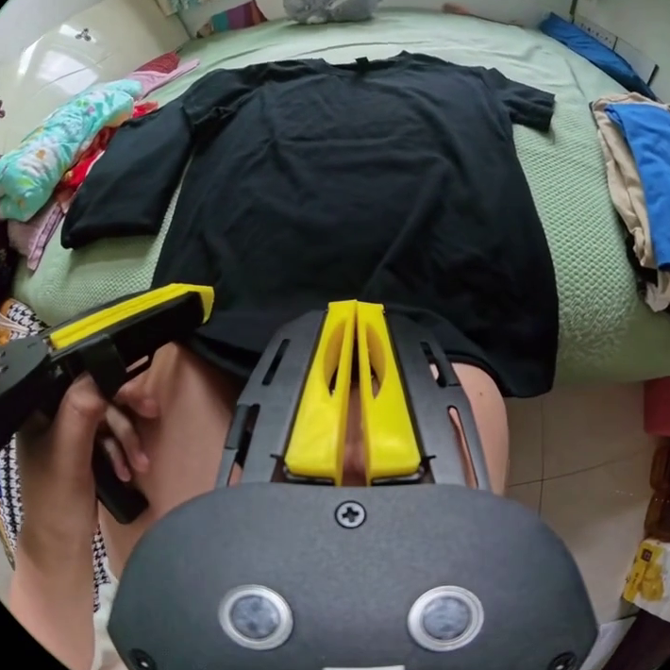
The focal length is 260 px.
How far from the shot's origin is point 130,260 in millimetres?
294

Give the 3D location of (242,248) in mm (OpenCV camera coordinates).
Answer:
(-92, -83, 243)

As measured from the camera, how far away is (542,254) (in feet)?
0.572

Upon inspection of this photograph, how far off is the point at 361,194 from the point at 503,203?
136mm

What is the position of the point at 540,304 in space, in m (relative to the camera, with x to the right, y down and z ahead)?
(0.171, -0.023, 0.177)

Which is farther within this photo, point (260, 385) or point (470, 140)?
point (470, 140)

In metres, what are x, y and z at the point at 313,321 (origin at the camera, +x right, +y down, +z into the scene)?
(-0.008, -0.005, 0.104)

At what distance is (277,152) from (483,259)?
10.55 inches

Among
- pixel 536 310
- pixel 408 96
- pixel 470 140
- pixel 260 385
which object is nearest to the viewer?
pixel 260 385

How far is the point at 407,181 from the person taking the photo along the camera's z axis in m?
0.223

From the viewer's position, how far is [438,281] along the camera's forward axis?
0.650 ft

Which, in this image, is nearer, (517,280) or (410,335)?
(410,335)

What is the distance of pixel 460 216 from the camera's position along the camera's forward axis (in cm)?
20.2

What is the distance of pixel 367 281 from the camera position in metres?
0.209

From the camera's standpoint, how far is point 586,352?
178 mm

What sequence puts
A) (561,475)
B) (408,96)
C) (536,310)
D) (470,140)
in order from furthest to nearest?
(561,475)
(408,96)
(470,140)
(536,310)

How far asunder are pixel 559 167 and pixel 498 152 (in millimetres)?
85

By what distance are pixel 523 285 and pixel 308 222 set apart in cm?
20.0

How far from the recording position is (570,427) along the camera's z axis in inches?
19.08

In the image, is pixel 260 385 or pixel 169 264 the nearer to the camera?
pixel 260 385

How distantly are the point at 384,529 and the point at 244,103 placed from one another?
53.9 cm

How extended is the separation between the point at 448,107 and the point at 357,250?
0.866 ft

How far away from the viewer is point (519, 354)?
188 millimetres
